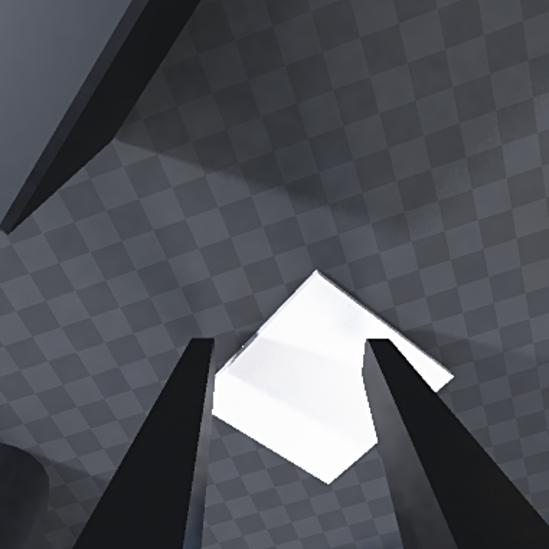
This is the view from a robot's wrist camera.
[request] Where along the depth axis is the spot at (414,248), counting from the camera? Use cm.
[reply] 13.6 cm
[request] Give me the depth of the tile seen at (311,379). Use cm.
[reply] 15.1 cm
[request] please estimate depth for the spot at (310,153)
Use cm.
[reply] 12.2 cm
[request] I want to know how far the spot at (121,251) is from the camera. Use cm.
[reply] 13.0 cm
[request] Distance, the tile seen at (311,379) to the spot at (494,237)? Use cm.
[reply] 6.6 cm
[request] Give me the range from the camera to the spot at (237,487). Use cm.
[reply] 17.3 cm
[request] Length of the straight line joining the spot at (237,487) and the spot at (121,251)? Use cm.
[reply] 9.3 cm
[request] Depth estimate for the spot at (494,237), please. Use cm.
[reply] 13.6 cm
